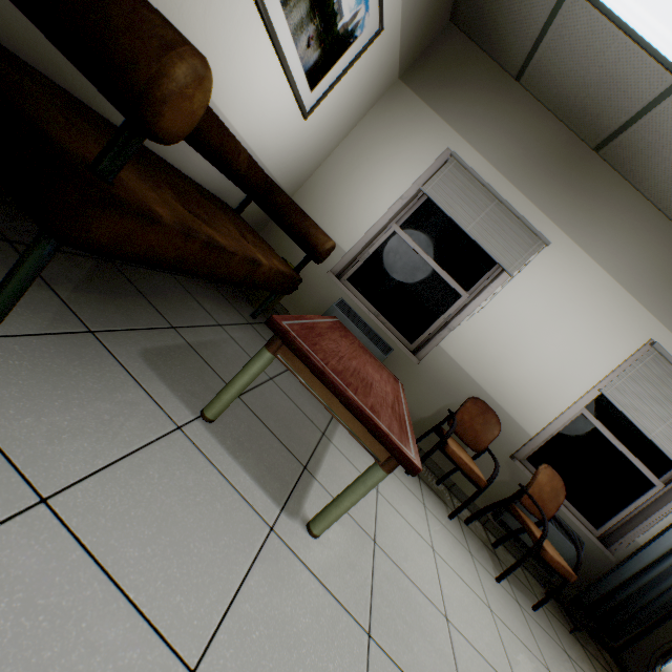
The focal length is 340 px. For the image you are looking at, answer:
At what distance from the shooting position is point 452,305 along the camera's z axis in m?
3.60

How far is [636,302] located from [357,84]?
3.31 m

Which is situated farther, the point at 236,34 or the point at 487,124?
the point at 487,124

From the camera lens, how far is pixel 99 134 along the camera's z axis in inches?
49.2

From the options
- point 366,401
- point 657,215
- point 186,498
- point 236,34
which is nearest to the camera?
point 186,498

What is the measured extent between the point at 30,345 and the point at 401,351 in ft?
9.94

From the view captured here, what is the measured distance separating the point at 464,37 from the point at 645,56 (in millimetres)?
1687

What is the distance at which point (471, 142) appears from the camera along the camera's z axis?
3357mm

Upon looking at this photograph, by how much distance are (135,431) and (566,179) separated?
4.03m

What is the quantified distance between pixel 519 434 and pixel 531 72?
3.42 m

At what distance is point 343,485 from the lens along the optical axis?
188cm

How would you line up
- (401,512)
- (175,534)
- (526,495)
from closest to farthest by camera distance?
1. (175,534)
2. (401,512)
3. (526,495)

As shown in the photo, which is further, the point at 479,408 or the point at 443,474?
the point at 443,474

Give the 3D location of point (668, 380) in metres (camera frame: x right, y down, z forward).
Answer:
(3.14, 0.42, 3.18)

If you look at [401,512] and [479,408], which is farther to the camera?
[479,408]

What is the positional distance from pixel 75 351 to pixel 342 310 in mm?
2608

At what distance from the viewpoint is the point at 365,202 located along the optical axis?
3.54 meters

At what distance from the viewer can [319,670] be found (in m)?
0.95

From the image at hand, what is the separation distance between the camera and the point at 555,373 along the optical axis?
3361mm

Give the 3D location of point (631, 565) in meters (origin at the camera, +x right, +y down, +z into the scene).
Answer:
(2.66, 2.06, 3.02)

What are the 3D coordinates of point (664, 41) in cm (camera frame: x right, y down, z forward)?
(209, -188, 214)

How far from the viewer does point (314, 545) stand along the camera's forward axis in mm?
1321

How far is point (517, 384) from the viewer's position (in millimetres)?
3424
